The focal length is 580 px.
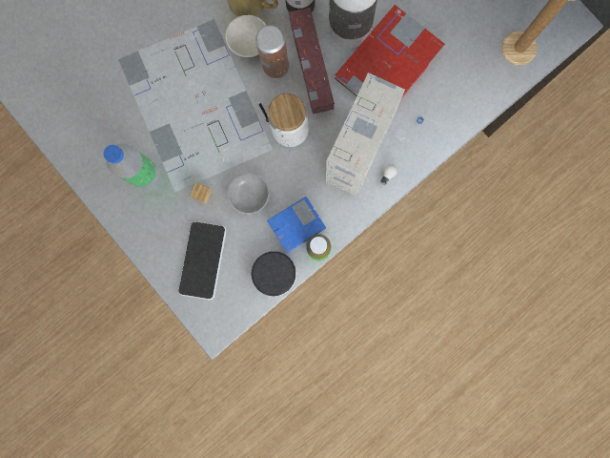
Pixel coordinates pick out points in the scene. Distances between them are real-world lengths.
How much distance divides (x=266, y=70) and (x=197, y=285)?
1.443ft

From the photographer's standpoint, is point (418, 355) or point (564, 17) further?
point (418, 355)

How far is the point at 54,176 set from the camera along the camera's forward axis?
6.685 ft

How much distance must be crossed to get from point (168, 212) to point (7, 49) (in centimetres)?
46.9

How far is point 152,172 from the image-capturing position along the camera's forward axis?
3.687ft

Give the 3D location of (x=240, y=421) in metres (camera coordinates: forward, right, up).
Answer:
(1.934, -0.213, -0.639)

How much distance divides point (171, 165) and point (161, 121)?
0.300 feet

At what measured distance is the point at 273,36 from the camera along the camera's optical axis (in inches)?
40.96

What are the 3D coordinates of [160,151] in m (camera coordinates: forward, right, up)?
(1.162, -0.286, 0.154)

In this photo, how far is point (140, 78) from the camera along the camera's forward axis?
1178mm

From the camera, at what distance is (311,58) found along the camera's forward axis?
113.1 centimetres

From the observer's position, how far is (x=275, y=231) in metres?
1.111

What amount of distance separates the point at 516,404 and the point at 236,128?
1.378m

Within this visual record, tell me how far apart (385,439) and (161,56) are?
4.574 ft

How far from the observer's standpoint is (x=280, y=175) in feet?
3.774

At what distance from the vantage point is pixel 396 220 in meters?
1.988

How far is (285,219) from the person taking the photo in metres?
1.113

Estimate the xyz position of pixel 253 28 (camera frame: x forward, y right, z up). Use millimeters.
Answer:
(1176, -105, 406)

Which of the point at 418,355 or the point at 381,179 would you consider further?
the point at 418,355

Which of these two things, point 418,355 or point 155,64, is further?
point 418,355

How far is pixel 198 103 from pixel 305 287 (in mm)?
947
